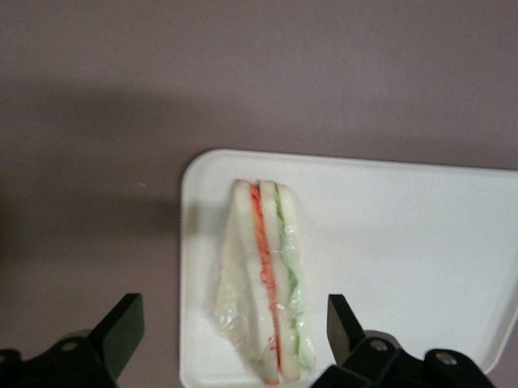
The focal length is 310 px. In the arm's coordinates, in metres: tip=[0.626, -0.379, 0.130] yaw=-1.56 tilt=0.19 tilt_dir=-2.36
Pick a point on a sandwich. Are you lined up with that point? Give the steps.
Sandwich: pixel (267, 283)
Going straight down, the gripper lands at: (227, 216)
Offset right in the picture ≈ 0.026 m
Offset up in the picture ≈ -0.032 m
Picture right, in the arm's axes = (cos(yaw), sin(yaw)) = (cos(-1.56), sin(-1.56)) = (0.011, -1.000)
Picture up, in the arm's axes = (-sin(yaw), cos(yaw)) = (1.000, 0.011)
Move = offset right × picture right + offset up × picture up = 0.026 × (0.011, -1.000) + (-0.032) × (1.000, 0.011) = (-0.032, -0.026) m
Target = tip + move = (0.626, -0.379) + (-0.032, -0.026) = (0.594, -0.405) m
Length of the move = √((-0.032)² + (-0.026)²) = 0.041 m
Lined up (within 0.02 m)? 0.041 ≥ 0.02, so no
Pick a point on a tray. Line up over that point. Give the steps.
Tray: pixel (405, 242)
Going straight down, the gripper lands at: (227, 216)
Offset right in the picture ≈ 0.179 m
Offset up in the picture ≈ -0.042 m
Picture right, in the arm's axes = (cos(yaw), sin(yaw)) = (cos(-1.56), sin(-1.56)) = (0.011, -1.000)
Picture up, in the arm's axes = (-sin(yaw), cos(yaw)) = (1.000, 0.011)
Move = offset right × picture right + offset up × picture up = 0.179 × (0.011, -1.000) + (-0.042) × (1.000, 0.011) = (-0.040, -0.179) m
Target = tip + move = (0.626, -0.379) + (-0.040, -0.179) = (0.586, -0.558) m
Length of the move = √((-0.040)² + (-0.179)²) = 0.183 m
Lined up to begin with (within 0.02 m)? 0.183 ≥ 0.02, so no
